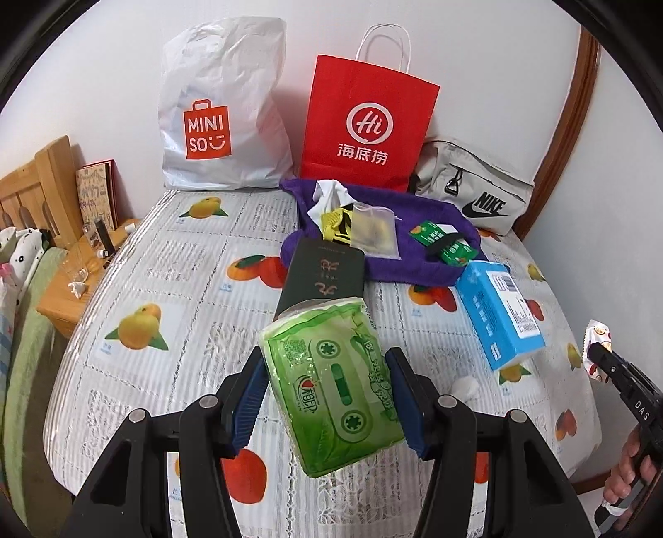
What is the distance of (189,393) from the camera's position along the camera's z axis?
8.09 inches

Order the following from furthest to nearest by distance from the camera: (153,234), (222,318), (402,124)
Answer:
(402,124) → (153,234) → (222,318)

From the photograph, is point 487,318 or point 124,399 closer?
point 124,399

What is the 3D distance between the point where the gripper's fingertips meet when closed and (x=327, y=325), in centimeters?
2.7

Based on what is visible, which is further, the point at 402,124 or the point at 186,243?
the point at 402,124

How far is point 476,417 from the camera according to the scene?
6.7 cm

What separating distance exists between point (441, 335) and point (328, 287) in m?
0.176

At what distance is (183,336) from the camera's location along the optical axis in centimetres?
24.2

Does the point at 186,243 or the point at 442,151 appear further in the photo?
the point at 442,151

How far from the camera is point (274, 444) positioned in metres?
0.194

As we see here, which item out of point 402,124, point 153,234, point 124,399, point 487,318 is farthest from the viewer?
point 402,124

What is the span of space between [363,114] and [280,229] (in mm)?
261

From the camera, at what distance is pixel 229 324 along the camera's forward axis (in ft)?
0.869

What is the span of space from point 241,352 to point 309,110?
41.4cm

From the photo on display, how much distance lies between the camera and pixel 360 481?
0.182 meters

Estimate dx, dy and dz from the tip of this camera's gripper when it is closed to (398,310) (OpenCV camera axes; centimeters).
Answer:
(9.3, -0.5, 19.4)

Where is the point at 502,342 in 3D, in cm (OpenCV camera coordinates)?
(22.7, 7.1, 26.9)

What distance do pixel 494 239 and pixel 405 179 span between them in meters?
0.280

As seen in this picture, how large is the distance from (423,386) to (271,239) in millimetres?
322

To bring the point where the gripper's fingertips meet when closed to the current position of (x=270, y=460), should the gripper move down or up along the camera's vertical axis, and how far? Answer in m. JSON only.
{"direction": "down", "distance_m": 0.118}

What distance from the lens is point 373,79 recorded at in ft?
1.073

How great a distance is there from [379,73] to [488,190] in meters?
0.349

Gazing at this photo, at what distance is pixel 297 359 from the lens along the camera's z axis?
104mm

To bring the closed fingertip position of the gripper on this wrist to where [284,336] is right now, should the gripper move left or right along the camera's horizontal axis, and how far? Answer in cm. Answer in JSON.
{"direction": "left", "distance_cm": 1.9}

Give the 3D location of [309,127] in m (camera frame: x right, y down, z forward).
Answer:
(-0.032, -0.298, 0.406)

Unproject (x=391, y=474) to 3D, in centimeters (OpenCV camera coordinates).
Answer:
(6.1, 17.8, 18.9)

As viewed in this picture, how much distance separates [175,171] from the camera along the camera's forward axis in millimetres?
387
